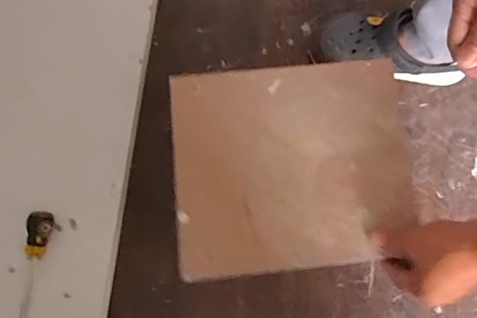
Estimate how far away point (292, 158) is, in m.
0.486
